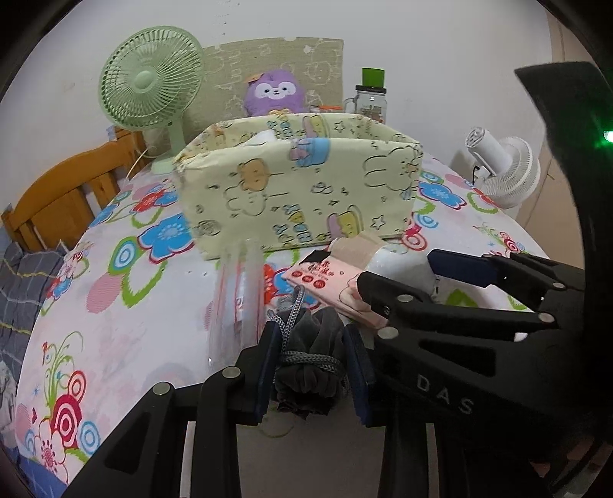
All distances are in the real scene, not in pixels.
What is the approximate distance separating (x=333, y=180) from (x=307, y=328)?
0.351 ft

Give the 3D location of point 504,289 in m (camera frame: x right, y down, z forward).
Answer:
(0.118, 0.013, 0.106)

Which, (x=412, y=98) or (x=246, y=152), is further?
(x=412, y=98)

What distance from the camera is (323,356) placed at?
10.3cm

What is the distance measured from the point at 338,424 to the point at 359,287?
0.262 ft

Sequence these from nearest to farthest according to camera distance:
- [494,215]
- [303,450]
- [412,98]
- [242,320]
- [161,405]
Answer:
[161,405] → [303,450] → [242,320] → [494,215] → [412,98]

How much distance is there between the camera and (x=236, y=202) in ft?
0.526

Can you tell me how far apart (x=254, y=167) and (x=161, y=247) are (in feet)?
0.500

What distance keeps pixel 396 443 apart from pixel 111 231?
38.7 cm

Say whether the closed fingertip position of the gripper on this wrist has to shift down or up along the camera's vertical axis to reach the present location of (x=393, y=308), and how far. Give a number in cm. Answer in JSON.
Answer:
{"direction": "up", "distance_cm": 1.7}

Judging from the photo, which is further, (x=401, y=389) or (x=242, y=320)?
(x=242, y=320)

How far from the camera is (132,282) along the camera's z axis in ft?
0.609

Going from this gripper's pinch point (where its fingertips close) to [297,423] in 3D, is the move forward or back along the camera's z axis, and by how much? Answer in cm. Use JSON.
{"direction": "back", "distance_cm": 2.0}

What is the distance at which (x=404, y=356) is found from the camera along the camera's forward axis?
62mm

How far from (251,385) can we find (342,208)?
0.487 feet

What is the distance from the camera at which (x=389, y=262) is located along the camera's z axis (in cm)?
15.7

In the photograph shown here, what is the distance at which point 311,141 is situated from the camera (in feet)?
0.464

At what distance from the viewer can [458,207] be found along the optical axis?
0.278 m

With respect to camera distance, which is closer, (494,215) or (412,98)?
(494,215)

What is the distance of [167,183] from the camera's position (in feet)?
1.169

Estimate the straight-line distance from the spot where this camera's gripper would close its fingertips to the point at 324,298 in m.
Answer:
0.032

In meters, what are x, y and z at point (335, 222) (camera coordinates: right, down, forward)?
(0.022, -0.037, 0.192)

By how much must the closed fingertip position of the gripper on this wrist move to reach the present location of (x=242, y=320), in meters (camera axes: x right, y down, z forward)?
(-0.039, -0.004, 0.004)

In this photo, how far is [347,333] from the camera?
0.350 feet

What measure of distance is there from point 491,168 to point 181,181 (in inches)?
32.29

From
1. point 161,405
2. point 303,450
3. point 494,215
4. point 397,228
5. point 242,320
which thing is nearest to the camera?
point 161,405

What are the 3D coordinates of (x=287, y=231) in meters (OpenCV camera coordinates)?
(-0.018, -0.029, 0.191)
